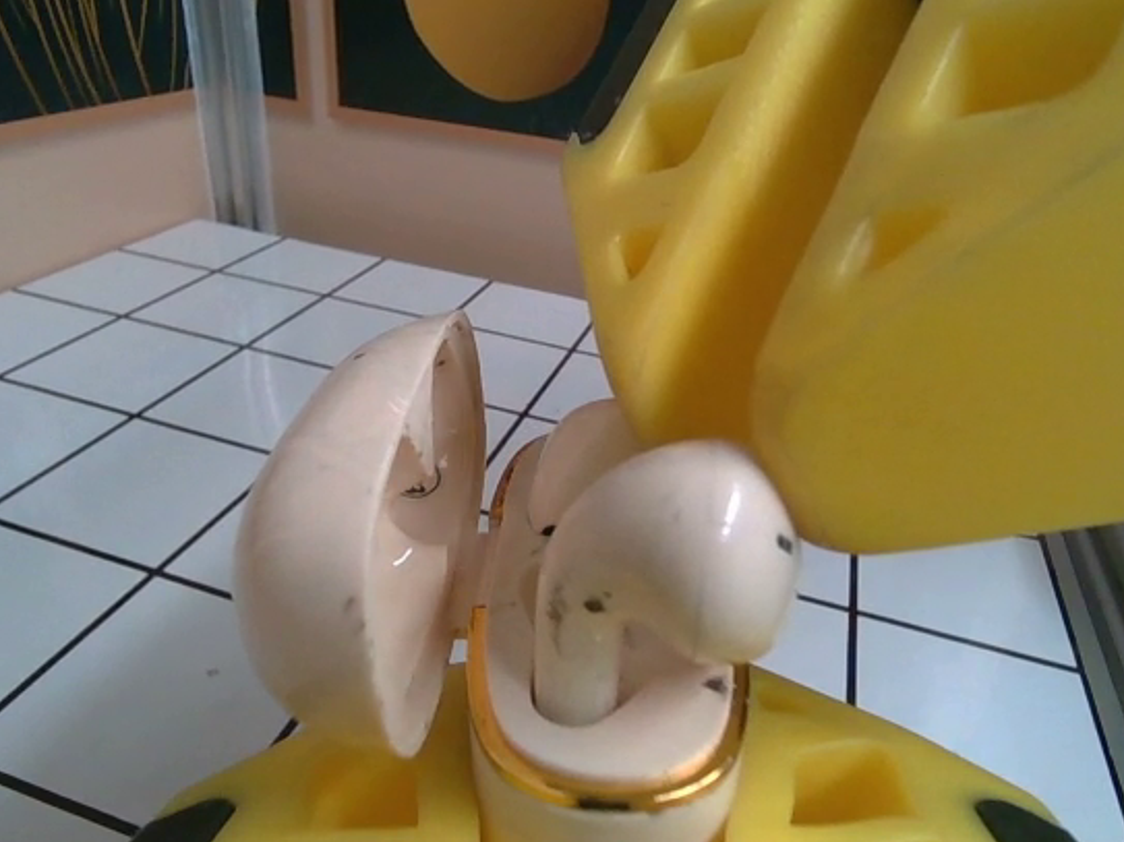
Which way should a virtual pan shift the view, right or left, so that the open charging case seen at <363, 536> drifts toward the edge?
right
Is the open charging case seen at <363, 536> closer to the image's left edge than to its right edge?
yes
